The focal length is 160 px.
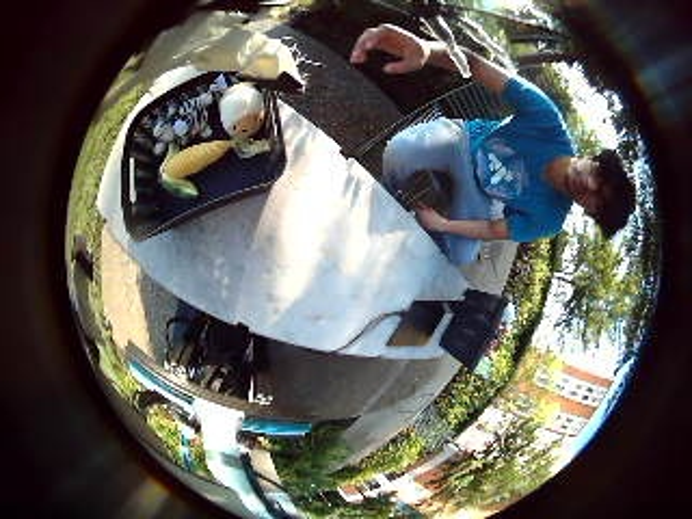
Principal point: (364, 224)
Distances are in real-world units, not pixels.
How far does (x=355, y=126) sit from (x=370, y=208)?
0.793m

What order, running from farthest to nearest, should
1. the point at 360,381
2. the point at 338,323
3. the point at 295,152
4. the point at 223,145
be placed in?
1. the point at 360,381
2. the point at 338,323
3. the point at 295,152
4. the point at 223,145

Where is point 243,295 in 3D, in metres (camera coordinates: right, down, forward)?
(-0.315, 0.147, 0.368)

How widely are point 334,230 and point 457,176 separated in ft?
1.829

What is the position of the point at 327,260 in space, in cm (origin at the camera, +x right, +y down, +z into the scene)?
(-9.4, 5.9, 46.8)

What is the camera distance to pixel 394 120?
1.078 meters

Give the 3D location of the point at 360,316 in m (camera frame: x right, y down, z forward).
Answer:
(0.001, 0.279, 0.564)

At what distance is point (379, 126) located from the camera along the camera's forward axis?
3.370 ft

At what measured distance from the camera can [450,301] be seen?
557 mm

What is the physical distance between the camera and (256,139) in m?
0.308

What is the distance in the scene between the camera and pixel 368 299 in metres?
0.567

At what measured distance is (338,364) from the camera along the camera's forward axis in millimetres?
1271

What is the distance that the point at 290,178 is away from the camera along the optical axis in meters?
0.383

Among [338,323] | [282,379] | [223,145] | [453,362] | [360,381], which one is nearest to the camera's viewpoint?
[223,145]

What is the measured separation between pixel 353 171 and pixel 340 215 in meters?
0.139

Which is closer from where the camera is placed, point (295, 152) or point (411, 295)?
point (295, 152)

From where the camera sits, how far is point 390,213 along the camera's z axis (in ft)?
1.824

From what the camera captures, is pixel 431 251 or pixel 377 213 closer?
pixel 377 213

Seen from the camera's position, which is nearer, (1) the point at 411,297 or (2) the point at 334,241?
(2) the point at 334,241

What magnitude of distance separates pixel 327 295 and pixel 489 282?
3459 mm

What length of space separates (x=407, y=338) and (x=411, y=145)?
0.841m

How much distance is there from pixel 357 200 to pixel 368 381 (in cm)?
203.4

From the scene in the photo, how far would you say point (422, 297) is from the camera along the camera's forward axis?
2.364 ft
